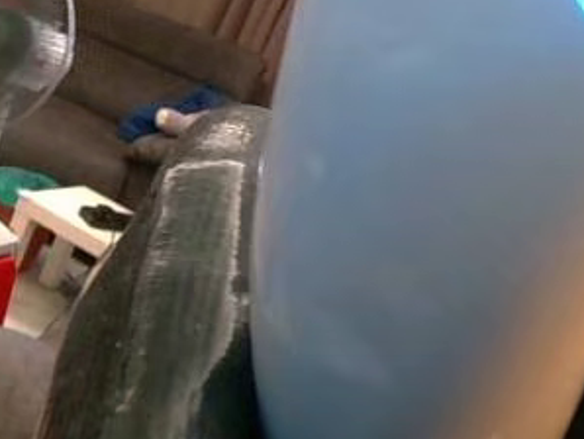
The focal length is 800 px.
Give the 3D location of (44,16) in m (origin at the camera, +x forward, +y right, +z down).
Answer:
(1.209, -0.383, -0.314)

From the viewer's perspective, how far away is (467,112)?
2.22 inches

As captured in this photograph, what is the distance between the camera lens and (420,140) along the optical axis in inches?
2.31

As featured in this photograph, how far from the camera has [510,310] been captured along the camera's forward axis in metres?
0.06

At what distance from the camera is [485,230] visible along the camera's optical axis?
59 millimetres

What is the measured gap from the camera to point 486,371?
64 mm

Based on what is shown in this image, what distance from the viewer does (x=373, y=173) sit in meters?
0.06

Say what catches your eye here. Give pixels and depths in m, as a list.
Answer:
- handle [502, 128]: 0.056 m

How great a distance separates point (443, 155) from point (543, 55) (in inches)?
0.40

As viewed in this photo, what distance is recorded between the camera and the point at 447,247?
61 mm

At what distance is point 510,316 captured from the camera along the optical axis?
6.2 cm

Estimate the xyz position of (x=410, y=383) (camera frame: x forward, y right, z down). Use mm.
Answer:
(66, 10, 13)
